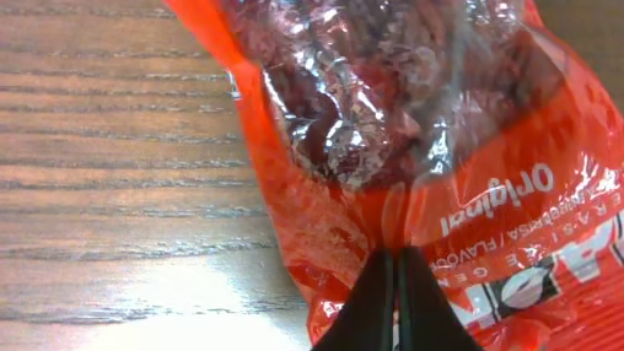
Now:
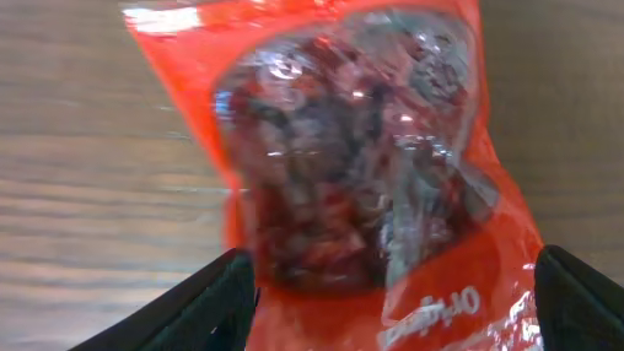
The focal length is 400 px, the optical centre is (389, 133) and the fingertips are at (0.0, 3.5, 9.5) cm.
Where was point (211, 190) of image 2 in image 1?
[210, 75]
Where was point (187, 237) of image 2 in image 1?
[187, 130]
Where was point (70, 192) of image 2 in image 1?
[38, 82]
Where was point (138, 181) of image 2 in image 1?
[118, 66]
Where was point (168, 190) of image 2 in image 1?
[157, 77]
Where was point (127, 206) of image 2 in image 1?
[110, 97]
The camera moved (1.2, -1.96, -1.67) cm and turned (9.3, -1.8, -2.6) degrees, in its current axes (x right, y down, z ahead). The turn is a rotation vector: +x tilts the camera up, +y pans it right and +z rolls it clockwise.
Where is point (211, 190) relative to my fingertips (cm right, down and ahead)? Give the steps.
Same point in image 1: (210, 75)
Lens distortion: small
Corrected for the turn = (210, 75) rotated by (-9.3, 1.8, 2.6) degrees = (228, 133)
Disparity in y = 133 - 190 = -57 px
Pixels from centre = 133 - 133 = 0 px
Depth = (focal length * move down - pixels from centre * move ahead) / disparity = (400 * (-1.96) - 0 * (-1.67)) / (-57) = (-784 - 0) / (-57) = -784 / (-57) = 13.8 cm
Right of the camera = (x - centre x) * depth / focal length = (211 - 389) * 13.8 / 400 = -6.1 cm
Down from the camera = (y - centre y) * depth / focal length = (190 - 133) * 13.8 / 400 = 2.0 cm
Offset = (right, down, depth) - fingertips = (-6.1, 2.0, 13.8) - (0.0, 3.5, 9.5) = (-6.1, -1.5, 4.3) cm
Would the fingertips close on that exact spot? no
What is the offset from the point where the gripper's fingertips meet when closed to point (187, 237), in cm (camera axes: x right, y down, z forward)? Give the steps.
Same point in image 1: (187, 130)
Lens distortion: small
Corrected for the turn = (187, 130) rotated by (-9.3, 1.8, 2.6) degrees = (199, 186)
Disparity in y = 186 - 237 = -51 px
Pixels from centre = 186 - 133 = 53 px
Depth = (focal length * move down - pixels from centre * move ahead) / disparity = (400 * (-1.96) - 53 * (-1.67)) / (-51) = (-784 - (-88.51)) / (-51) = -695.49 / (-51) = 13.6 cm
Right of the camera = (x - centre x) * depth / focal length = (187 - 389) * 13.6 / 400 = -6.9 cm
Down from the camera = (y - centre y) * depth / focal length = (237 - 133) * 13.6 / 400 = 3.5 cm
Offset = (right, down, depth) - fingertips = (-6.9, 3.5, 13.6) - (0.0, 3.5, 9.5) = (-6.9, 0.0, 4.1) cm
Would the fingertips close on that exact spot? no
